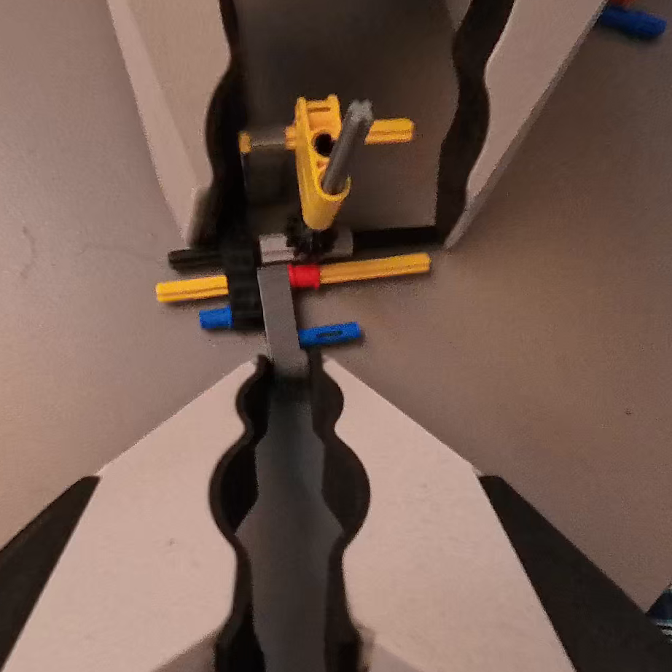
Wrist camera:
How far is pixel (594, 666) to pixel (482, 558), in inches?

0.7 inches

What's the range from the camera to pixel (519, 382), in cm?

16.8 centimetres

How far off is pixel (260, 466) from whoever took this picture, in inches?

5.8 inches

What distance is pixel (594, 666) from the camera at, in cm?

6.4 centimetres

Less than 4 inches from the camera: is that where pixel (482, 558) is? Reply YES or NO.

YES

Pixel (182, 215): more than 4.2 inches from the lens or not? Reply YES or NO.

YES

